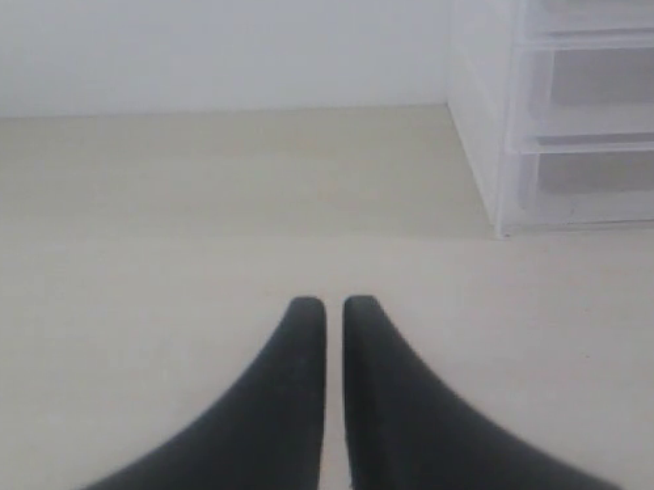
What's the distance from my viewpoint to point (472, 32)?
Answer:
~0.515 metres
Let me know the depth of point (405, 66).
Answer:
~0.645 metres
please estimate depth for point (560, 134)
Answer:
~0.430 metres
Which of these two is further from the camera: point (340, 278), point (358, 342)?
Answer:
Point (340, 278)
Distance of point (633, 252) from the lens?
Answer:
~0.448 metres
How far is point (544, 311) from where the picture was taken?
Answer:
~0.404 metres
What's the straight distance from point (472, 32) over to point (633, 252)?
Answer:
~0.212 metres
